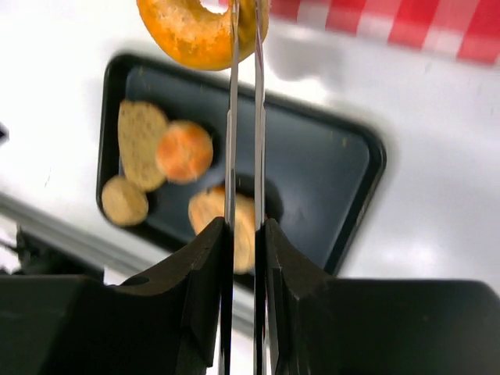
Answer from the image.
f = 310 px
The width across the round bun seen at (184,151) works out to 6.2cm.
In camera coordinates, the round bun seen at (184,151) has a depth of 33.6cm.
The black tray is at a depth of 33.0cm.
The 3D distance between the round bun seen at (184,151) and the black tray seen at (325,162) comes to 15.3cm.
